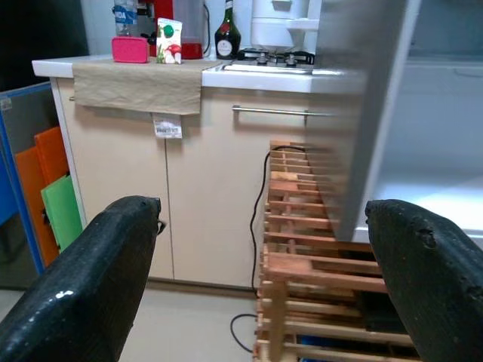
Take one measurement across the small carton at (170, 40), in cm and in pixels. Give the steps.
True span ≈ 6.5 cm
Opposite edges: (157, 40), (180, 41)
Apparent span = sqrt((180 - 157)^2 + (41 - 40)^2) = 23 px
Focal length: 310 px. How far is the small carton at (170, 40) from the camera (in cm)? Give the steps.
Distance = focal length * true span / apparent span = 310 * 6.5 / 23 = 87.6 cm
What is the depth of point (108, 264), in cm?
6.4
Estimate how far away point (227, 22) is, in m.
1.110
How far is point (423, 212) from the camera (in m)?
0.079
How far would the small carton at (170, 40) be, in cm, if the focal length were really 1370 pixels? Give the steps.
Distance = focal length * true span / apparent span = 1370 * 6.5 / 23 = 387.2 cm
